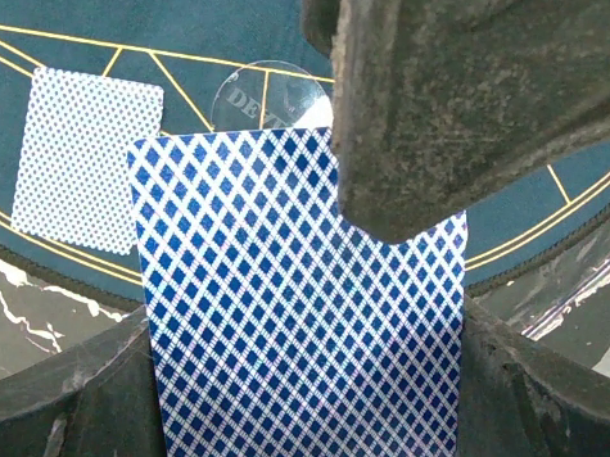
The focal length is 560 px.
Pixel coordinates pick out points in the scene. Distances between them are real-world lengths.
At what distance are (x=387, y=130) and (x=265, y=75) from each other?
0.237 metres

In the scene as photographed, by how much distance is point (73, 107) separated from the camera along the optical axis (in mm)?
283

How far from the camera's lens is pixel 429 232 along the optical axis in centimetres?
11.0

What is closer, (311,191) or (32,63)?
(311,191)

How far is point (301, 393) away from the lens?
0.366 ft

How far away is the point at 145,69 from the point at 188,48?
0.024 metres

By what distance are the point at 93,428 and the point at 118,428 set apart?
0.010 m

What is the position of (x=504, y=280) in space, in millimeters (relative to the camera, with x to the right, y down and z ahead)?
(124, 32, 341)

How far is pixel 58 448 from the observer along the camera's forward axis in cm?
6.9

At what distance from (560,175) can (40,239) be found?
299mm

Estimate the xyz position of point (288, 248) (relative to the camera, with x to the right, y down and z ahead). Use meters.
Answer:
(-0.003, 0.004, 0.104)

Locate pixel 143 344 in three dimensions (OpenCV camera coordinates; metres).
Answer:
(-0.029, 0.021, 0.102)

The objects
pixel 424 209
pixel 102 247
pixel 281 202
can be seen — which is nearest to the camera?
pixel 424 209

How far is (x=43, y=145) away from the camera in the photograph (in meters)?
0.289

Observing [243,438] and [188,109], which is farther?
[188,109]

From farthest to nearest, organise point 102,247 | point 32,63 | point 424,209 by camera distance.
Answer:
1. point 102,247
2. point 32,63
3. point 424,209

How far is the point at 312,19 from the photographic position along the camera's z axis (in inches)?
4.23

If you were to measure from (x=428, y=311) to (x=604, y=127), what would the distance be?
0.198 feet

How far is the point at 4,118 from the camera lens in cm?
28.5

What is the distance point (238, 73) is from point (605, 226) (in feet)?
0.797

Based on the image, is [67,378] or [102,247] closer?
[67,378]

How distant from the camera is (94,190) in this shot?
300 mm

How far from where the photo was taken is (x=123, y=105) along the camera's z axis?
28.5 centimetres
